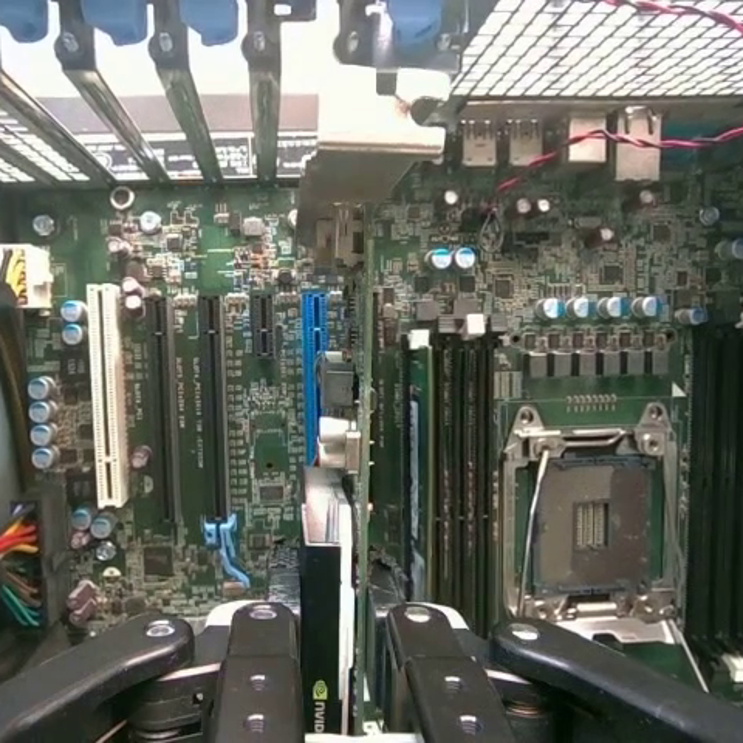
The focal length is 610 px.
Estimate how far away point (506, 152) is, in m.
0.237
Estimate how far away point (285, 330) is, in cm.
24.7
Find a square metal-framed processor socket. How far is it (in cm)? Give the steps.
Pixel: (588, 525)
Edges: (590, 427), (590, 610)
Size in the image = 610 − 427 = 183 px
Actual size ≈ 7.9 cm
Distance from the camera = focal length × actual size / size in the image = 610 × 7.9 / 183 = 26.3 cm
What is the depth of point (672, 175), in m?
0.250
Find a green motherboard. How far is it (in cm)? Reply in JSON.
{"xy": [256, 482], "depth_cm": 25.2}
